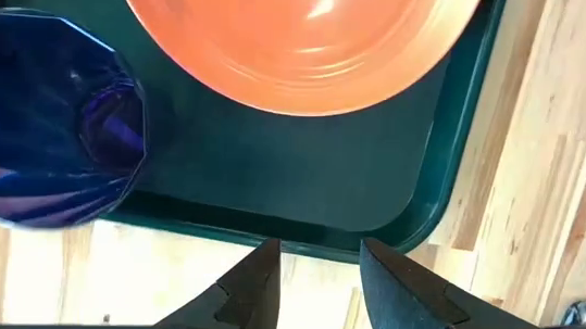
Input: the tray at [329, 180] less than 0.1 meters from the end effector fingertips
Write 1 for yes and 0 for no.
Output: 0
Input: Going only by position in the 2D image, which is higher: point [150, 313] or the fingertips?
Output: the fingertips
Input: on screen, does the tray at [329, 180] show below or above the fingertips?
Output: above
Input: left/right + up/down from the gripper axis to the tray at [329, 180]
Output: 0.019 meters to the right, 0.030 meters down
